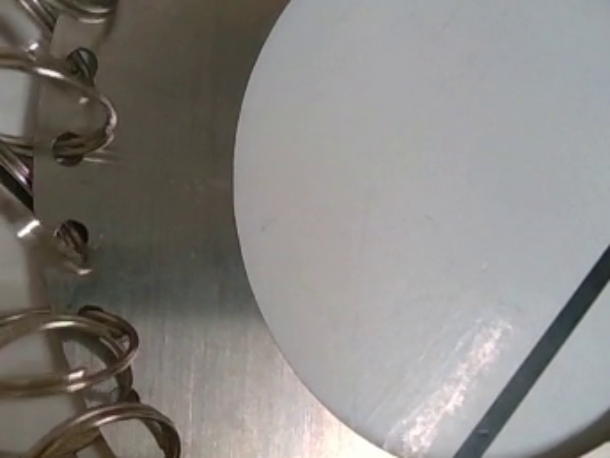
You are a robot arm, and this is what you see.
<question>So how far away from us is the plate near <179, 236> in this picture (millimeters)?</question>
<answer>The depth is 97 millimeters.</answer>
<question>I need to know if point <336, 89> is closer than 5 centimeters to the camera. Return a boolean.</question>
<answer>false</answer>
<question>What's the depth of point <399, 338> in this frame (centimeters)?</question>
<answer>Its depth is about 10.8 centimeters.</answer>
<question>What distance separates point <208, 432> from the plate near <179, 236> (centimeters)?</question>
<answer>My estimate is 2.7 centimeters.</answer>
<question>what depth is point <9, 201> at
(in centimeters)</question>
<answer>Somewhere near 8.9 centimeters.</answer>
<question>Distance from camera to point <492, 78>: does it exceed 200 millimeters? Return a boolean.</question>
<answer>false</answer>
